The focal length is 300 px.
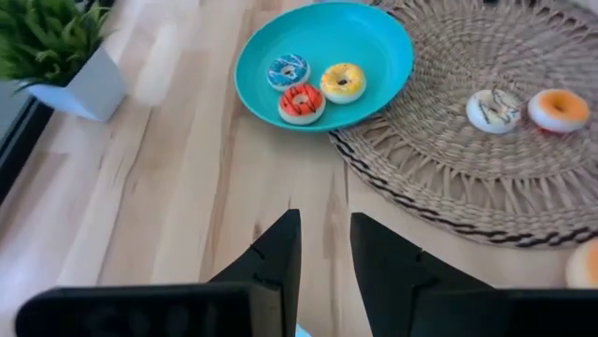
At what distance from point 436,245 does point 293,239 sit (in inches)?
8.70

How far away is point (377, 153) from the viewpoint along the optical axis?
304mm

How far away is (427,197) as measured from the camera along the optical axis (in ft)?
0.913

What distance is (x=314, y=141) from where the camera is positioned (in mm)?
324

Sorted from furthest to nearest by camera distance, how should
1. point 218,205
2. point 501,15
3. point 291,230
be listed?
1. point 501,15
2. point 218,205
3. point 291,230

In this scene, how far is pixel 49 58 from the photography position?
0.904 ft

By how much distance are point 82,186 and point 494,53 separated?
1.600ft

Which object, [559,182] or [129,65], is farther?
[129,65]

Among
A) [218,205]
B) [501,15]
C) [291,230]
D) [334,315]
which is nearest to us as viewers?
[291,230]

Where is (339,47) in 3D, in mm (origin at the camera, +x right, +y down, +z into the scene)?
(47, -153, 372)

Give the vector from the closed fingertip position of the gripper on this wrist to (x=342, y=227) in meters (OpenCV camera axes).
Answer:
(0.027, 0.031, 0.167)

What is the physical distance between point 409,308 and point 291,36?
0.384m

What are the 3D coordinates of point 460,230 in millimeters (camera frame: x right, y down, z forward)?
(138, 51, 262)

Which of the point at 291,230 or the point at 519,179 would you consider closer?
the point at 291,230

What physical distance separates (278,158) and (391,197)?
118mm

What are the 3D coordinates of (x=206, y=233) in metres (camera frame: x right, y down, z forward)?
(-0.090, 0.058, 0.284)

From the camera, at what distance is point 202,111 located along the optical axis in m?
0.356

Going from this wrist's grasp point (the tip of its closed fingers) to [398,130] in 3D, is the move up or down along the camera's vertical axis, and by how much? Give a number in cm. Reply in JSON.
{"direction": "up", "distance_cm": 6.2}

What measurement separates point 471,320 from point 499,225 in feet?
0.856

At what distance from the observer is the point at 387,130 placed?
12.45 inches

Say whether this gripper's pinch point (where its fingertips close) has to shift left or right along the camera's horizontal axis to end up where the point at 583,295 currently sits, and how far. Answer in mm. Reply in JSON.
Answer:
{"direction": "right", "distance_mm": 24}

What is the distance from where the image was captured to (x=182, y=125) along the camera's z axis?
348 millimetres

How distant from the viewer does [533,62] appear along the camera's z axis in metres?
0.343

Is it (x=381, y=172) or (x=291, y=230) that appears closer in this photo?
(x=291, y=230)

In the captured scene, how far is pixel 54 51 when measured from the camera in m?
0.274

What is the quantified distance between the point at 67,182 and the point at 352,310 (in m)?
0.320

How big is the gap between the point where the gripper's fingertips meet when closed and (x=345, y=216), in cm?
17.6
